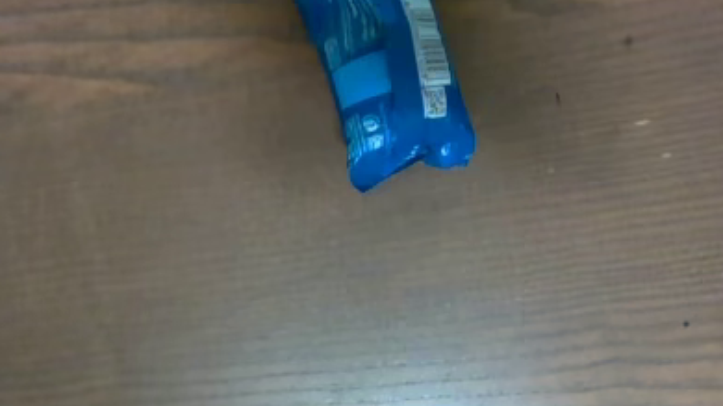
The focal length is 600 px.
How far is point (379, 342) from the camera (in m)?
0.274
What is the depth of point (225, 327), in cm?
27.6
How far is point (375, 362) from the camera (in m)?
0.275
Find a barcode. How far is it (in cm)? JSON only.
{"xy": [418, 10], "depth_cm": 23.2}
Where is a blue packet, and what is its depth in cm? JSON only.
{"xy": [366, 6], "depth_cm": 23.3}
